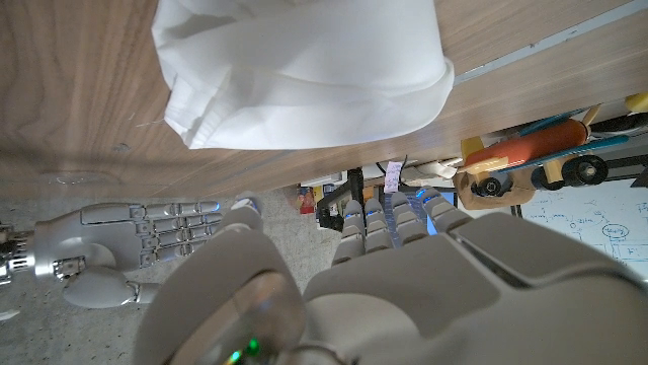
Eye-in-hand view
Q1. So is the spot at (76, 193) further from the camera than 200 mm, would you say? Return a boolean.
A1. true

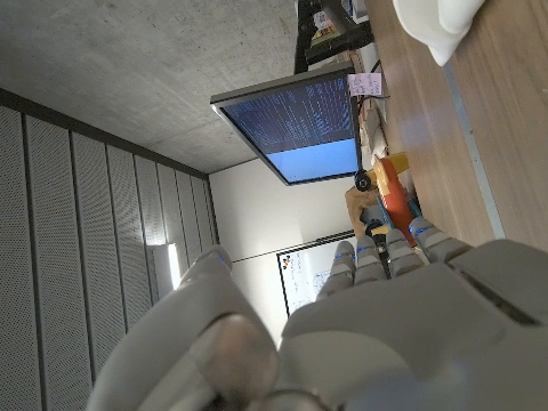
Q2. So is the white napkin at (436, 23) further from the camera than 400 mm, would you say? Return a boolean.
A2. false

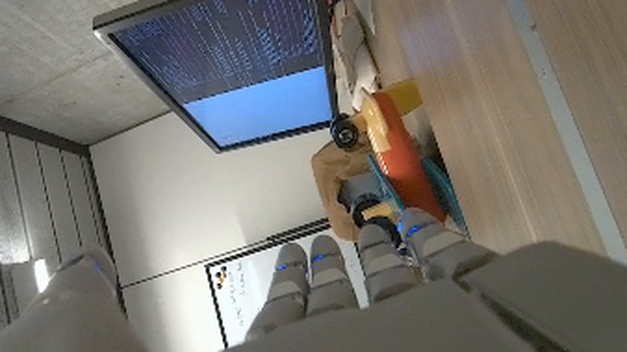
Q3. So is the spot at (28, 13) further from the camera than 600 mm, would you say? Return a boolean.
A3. true

